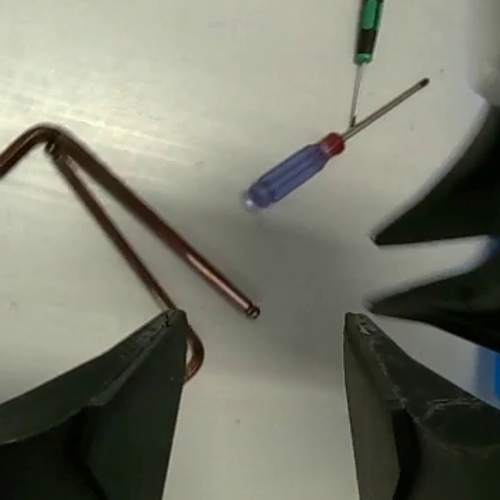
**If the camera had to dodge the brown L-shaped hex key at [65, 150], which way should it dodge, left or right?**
Right.

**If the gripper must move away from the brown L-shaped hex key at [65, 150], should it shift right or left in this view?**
Right.

